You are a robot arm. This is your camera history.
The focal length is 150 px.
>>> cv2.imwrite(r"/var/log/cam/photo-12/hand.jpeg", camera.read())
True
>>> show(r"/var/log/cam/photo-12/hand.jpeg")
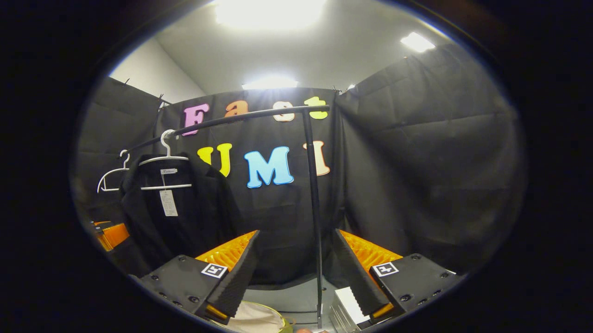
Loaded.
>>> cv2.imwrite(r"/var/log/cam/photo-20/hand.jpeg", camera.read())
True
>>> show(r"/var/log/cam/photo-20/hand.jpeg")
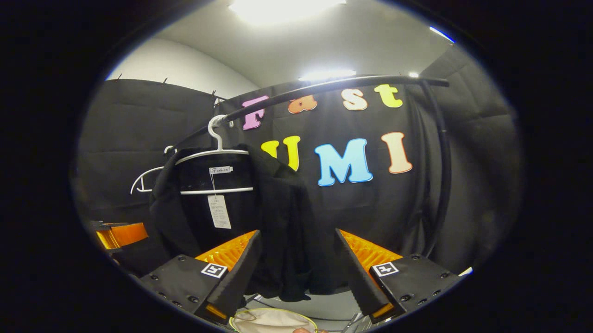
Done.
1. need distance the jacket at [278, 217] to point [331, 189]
25.9 in
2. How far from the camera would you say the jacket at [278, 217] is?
13.2 in
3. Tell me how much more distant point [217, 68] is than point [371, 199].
31.4 in
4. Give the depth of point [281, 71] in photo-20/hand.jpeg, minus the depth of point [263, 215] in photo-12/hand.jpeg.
45.4 in
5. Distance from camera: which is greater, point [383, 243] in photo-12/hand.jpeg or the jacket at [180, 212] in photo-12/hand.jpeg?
point [383, 243] in photo-12/hand.jpeg
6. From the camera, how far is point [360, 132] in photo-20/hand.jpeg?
35.4 in
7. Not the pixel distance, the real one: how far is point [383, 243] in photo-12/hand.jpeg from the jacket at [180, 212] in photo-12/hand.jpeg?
41.3 in
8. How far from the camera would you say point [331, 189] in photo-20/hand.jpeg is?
36.9 in
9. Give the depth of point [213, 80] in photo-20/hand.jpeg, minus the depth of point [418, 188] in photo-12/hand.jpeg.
42.3 in
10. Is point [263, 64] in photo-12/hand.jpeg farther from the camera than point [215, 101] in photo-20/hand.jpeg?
yes
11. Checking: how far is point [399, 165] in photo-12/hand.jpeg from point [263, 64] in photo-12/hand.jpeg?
100.5 in
